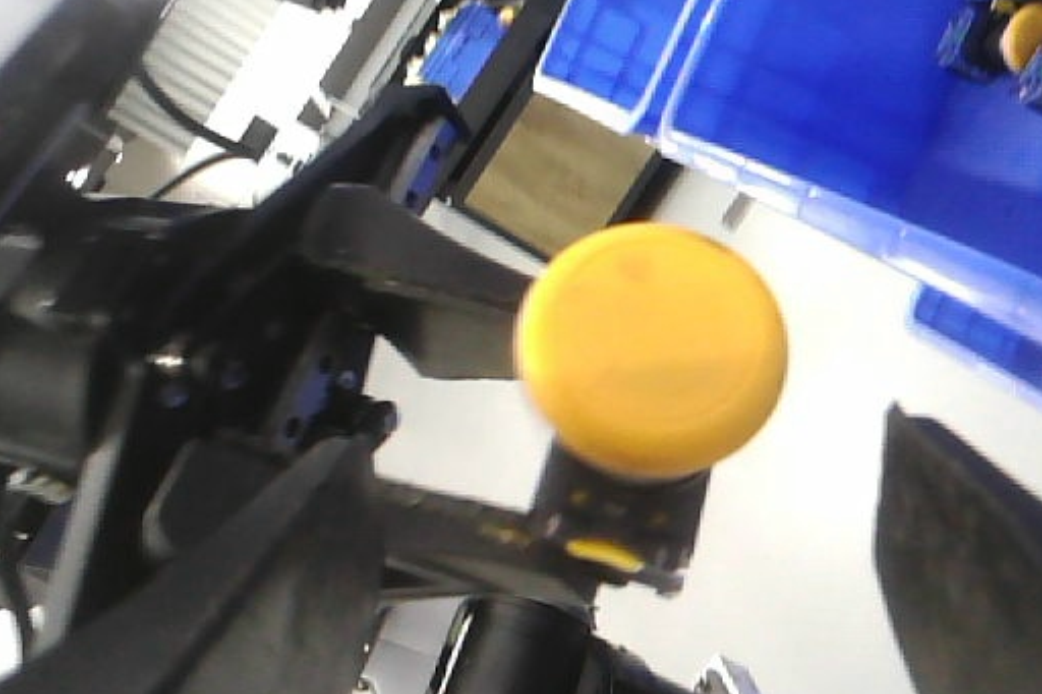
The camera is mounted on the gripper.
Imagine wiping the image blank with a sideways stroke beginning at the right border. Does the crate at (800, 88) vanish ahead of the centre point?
yes

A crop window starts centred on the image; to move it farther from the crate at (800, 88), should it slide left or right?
left

